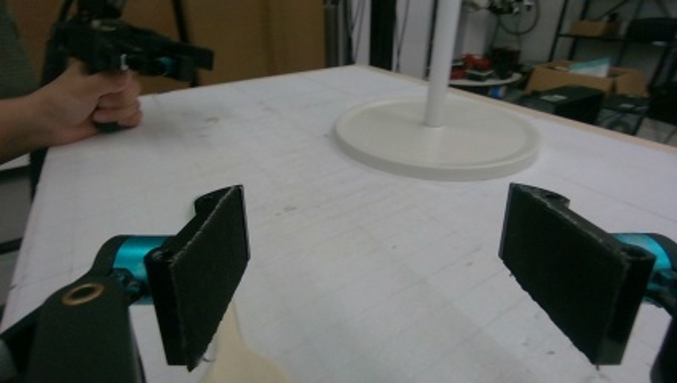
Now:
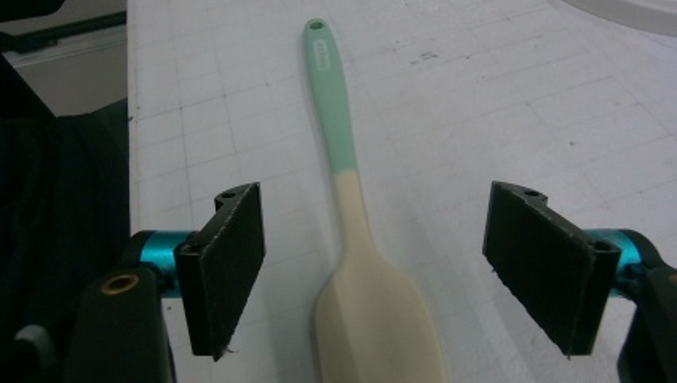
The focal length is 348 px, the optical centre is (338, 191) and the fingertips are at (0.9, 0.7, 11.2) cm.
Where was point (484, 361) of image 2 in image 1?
out of view
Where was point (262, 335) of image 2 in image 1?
out of view
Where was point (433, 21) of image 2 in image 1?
[291, 189]
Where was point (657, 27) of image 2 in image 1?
[432, 177]
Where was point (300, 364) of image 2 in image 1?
out of view
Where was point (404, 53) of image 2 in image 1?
[271, 209]
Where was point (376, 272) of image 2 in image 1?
[245, 363]
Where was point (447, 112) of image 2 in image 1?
[304, 241]
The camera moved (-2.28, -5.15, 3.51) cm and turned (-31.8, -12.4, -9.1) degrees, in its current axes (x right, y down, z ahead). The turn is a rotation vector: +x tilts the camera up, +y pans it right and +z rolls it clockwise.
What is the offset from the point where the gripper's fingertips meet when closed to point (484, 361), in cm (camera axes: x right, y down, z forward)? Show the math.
Match in image 1: out of view, so can't triangulate
Estimated depth ≈ 11.8 cm
Right of the camera = (x - centre x) * depth / focal length = (484 - 338) * 11.8 / 348 = 5.0 cm
Down from the camera = (y - centre y) * depth / focal length = (361 - 191) * 11.8 / 348 = 5.8 cm
Offset = (right, down, depth) - fingertips = (5.0, 5.8, 11.8) - (0.9, 0.7, 11.2) = (4.1, 5.1, 0.6) cm
Would the fingertips close on that exact spot? no
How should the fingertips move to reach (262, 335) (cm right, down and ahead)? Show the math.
Match in image 1: out of view, so can't triangulate
Estimated depth ≈ 12.6 cm
Right of the camera = (x - centre x) * depth / focal length = (262 - 338) * 12.6 / 348 = -2.8 cm
Down from the camera = (y - centre y) * depth / focal length = (335 - 191) * 12.6 / 348 = 5.2 cm
Offset = (right, down, depth) - fingertips = (-2.8, 5.2, 12.6) - (0.9, 0.7, 11.2) = (-3.7, 4.5, 1.4) cm
Would the fingertips close on that exact spot? no
